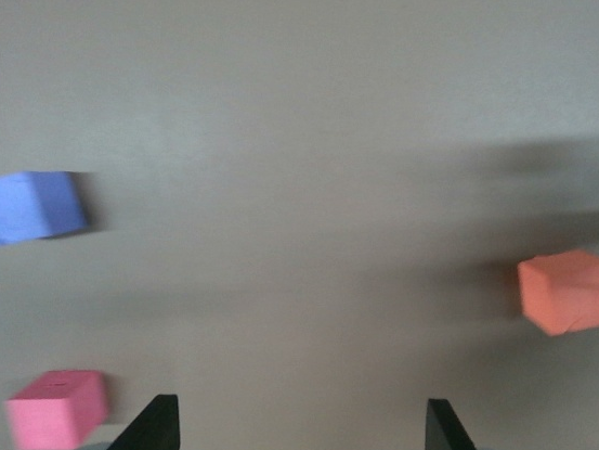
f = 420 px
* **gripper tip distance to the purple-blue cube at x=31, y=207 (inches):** 13.8
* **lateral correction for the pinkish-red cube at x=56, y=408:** left
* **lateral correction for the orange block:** right
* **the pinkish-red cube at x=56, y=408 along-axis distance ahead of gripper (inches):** 9.7
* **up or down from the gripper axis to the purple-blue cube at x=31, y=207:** up
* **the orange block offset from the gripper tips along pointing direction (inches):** 8.7
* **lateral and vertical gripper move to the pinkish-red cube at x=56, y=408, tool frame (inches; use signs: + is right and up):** (-10.4, -4.2)
